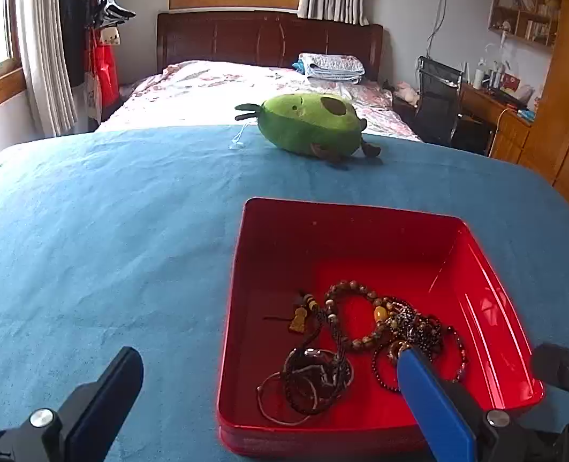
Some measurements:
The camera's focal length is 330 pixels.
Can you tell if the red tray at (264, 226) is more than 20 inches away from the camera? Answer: no
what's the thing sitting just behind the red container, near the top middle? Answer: a green plush toy
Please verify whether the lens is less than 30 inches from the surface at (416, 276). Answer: yes
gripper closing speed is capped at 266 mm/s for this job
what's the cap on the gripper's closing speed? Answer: 266 mm/s
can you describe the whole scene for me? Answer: a red open container holding beaded bracelets and other jewelry sits on a blue surface, with gripper fingers at the bottom edge of the view. a green plush toy lies behind it. further back there's a bed with a dark wooden headboard, and a desk with a black chair on the right.
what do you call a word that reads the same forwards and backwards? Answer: a palindrome
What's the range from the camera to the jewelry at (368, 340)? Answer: From the viewpoint of this photo, the jewelry at (368, 340) is 11.0 inches away.
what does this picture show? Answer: a gripper's view of a bedroom, with a red box of beaded jewelry and a green plush toy on a blue surface.
